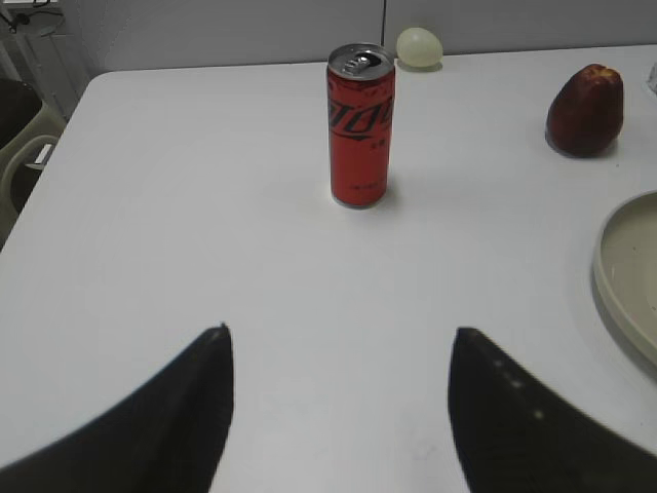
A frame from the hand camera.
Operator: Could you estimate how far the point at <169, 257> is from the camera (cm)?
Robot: 43.0 cm.
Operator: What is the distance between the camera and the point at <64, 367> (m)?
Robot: 0.361 m.
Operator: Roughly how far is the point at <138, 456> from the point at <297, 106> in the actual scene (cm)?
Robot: 54.9 cm.
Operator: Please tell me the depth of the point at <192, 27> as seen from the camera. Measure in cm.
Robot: 62.0 cm.
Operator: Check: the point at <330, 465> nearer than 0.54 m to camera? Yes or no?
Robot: Yes.
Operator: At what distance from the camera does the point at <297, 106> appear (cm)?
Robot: 58.9 cm.
